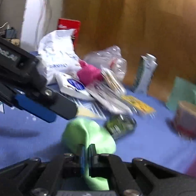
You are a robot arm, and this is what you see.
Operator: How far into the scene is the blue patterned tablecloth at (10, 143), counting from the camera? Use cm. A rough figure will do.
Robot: 17 centimeters
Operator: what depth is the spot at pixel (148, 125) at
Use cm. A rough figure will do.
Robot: 29 centimeters
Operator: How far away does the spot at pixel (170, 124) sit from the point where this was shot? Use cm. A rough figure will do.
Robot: 31 centimeters
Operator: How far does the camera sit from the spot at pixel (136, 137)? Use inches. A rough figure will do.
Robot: 10 inches
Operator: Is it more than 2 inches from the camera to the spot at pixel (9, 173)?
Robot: yes
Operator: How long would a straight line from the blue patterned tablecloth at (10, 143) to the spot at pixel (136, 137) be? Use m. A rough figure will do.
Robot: 0.19 meters
